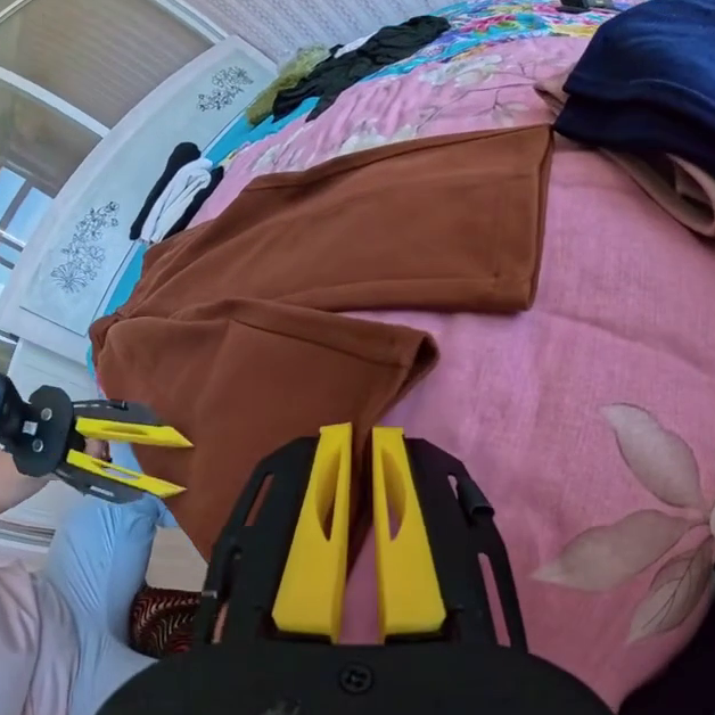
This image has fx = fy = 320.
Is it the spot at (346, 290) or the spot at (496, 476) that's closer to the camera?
spot at (496, 476)
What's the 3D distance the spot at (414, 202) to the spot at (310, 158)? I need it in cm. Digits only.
32
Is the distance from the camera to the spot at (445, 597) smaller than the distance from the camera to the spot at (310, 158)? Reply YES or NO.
YES.
